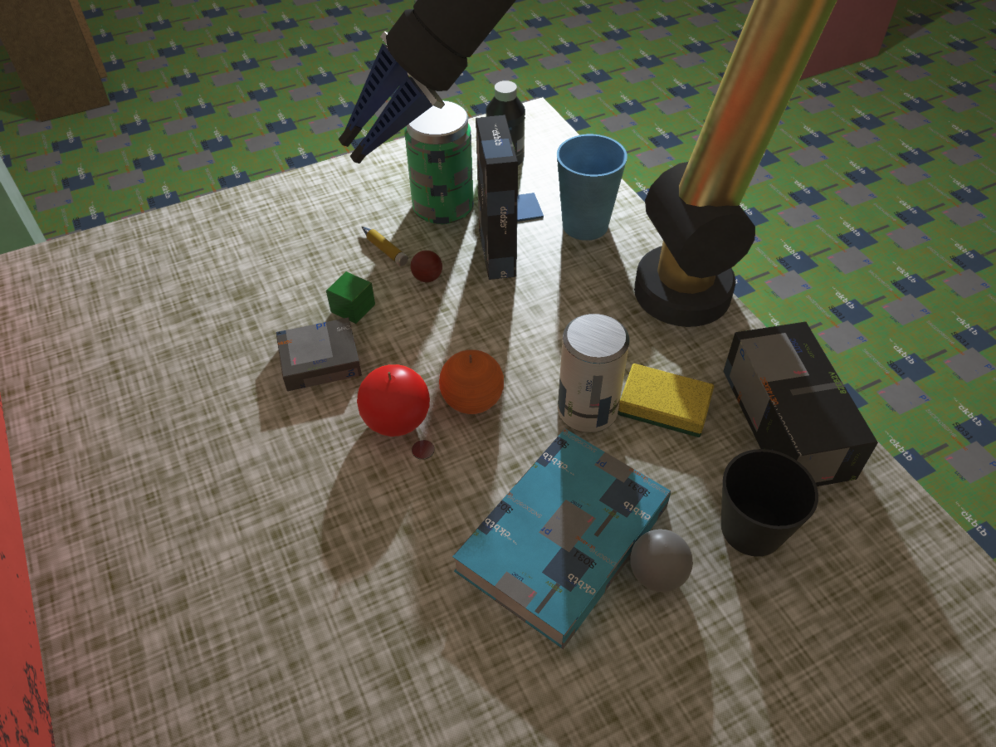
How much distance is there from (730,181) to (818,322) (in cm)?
119.7

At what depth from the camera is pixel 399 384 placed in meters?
0.864

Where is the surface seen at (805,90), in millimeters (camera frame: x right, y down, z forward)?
(942, -866, 2588)

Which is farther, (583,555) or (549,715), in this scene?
(583,555)

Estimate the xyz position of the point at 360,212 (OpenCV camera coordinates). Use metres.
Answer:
(-0.187, -0.220, 1.150)

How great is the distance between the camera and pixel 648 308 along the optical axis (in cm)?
101.1

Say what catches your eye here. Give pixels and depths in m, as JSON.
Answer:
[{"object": "book", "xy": [561, 535], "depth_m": 0.795}]

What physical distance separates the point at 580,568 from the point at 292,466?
12.66 inches

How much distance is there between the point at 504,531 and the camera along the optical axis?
79.8cm

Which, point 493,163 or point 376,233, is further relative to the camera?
point 376,233

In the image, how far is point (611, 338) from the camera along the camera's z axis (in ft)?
2.729

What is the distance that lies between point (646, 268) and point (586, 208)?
0.112 metres

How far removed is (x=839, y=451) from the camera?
81.6 cm

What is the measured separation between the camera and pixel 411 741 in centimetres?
70.5

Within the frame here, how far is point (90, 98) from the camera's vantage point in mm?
2523

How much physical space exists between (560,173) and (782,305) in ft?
3.696

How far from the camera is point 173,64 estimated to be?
271.5cm

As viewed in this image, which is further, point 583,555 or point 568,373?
point 568,373
